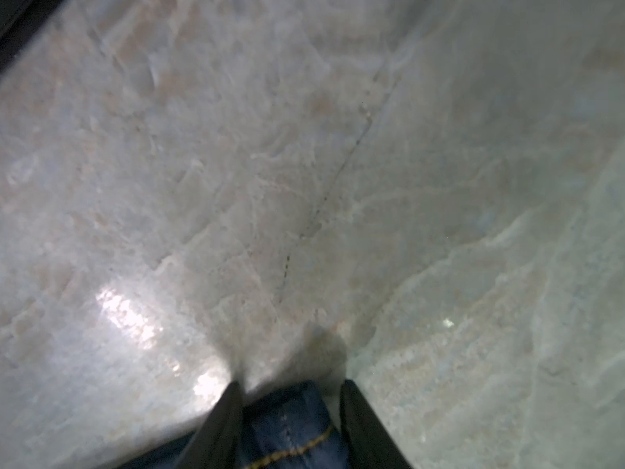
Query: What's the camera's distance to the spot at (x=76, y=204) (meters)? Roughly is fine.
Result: It's about 0.07 meters away.
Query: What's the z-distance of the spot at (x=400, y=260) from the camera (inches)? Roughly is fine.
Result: Somewhere near 4 inches.
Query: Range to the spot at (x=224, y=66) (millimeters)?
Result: I'd say 67 millimeters.
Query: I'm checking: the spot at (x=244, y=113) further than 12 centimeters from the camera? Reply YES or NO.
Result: NO.
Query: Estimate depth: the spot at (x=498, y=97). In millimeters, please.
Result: 81 millimeters, roughly.
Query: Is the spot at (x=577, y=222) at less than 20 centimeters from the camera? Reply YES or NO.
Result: YES.
